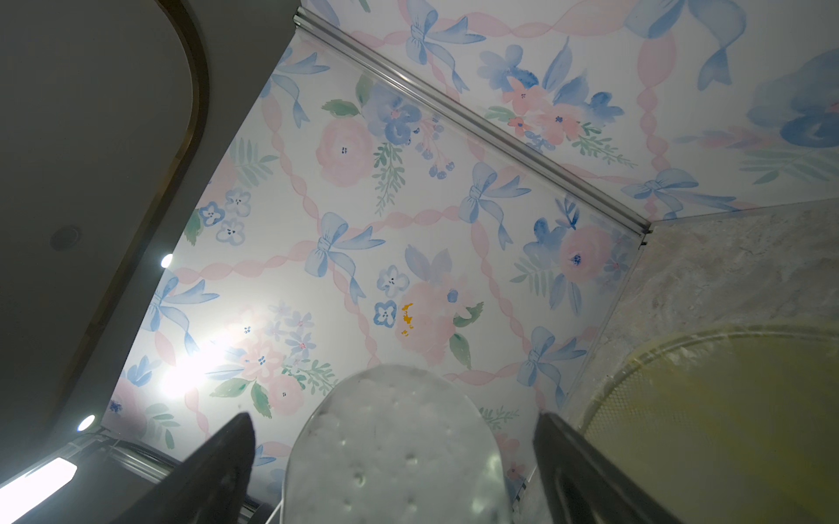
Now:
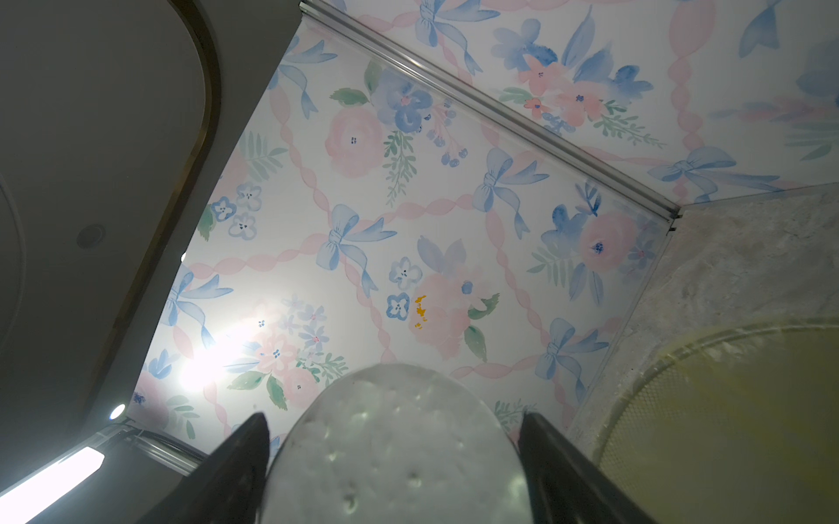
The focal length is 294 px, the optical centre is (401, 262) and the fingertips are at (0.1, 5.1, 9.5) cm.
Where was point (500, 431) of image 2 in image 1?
[481, 420]
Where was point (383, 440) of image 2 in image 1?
[385, 429]
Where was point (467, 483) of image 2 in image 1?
[454, 460]
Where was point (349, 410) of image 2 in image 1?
[356, 404]
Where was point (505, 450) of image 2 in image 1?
[484, 434]
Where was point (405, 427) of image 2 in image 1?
[403, 417]
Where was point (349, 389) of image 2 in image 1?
[355, 387]
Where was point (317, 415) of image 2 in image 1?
[329, 408]
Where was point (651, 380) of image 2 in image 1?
[620, 383]
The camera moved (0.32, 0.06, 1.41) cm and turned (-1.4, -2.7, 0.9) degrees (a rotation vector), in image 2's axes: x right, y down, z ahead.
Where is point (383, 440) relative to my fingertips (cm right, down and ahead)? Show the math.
Same point in image 1: (385, 429)
Lens distortion: small, but non-square pixels can throw off triangulation
Depth ~ 8.1 cm
Right of the camera ~ -0.5 cm
Down from the camera ~ 4.6 cm
Offset = (right, down, depth) - fingertips = (-0.5, 4.6, 8.1) - (0.1, 5.1, 9.5) = (-0.6, -0.5, -1.4) cm
Would closing now pinch that exact spot? maybe
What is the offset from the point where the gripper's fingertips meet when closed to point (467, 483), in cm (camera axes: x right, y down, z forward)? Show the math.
Same point in image 1: (454, 460)
Lens distortion: small
With the camera's turn undone = (454, 460) rotated by (1.4, 2.7, -0.9) degrees = (471, 451)
Parallax in y = 451 - 483 = -32 px
Pixels from centre = 451 - 262 = 189 px
Depth = (focal length * move down - pixels from centre * move ahead) / parallax = (294 * 0.06 - 189 * 1.41) / (-32) = (17.64 - 266.49) / (-32) = -248.85 / (-32) = 7.8 cm
Right of the camera ~ 1.7 cm
Down from the camera ~ 5.4 cm
Offset = (right, down, depth) - fingertips = (1.7, 5.4, 7.8) - (0.1, 5.1, 9.5) = (1.6, 0.3, -1.7) cm
Would closing now pinch that exact spot? yes
